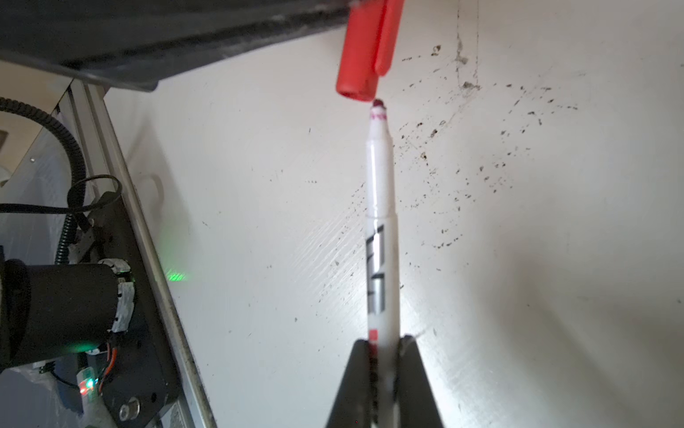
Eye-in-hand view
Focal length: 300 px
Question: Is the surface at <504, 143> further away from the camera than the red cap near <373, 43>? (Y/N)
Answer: Y.

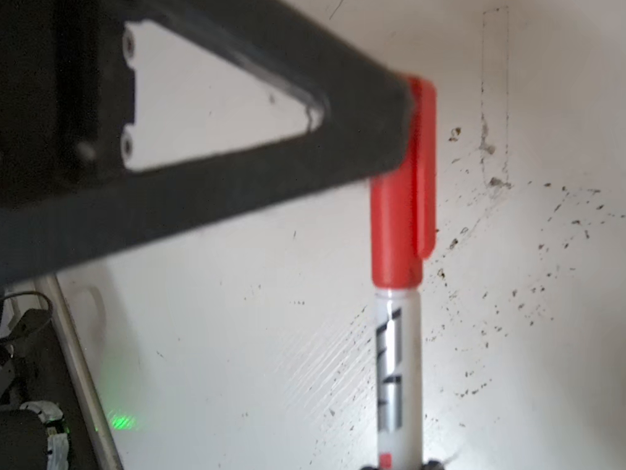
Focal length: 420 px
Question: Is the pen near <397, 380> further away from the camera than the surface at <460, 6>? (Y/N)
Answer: N.

